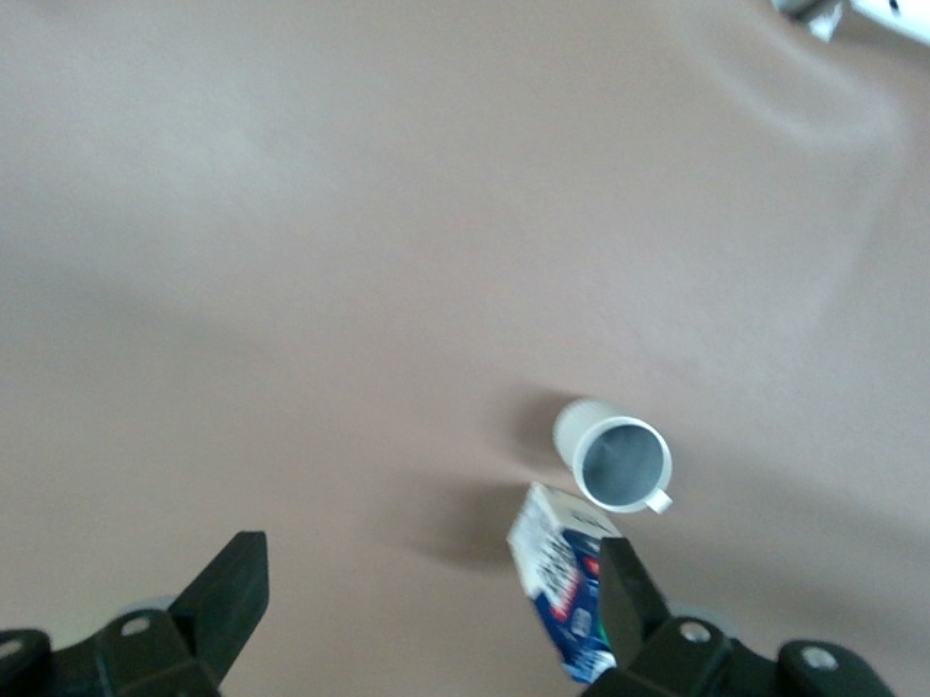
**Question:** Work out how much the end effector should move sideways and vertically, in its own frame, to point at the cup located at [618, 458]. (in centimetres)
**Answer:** right by 16.1 centimetres / down by 7.9 centimetres

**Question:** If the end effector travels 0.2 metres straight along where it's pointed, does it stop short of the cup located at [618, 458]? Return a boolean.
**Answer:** true

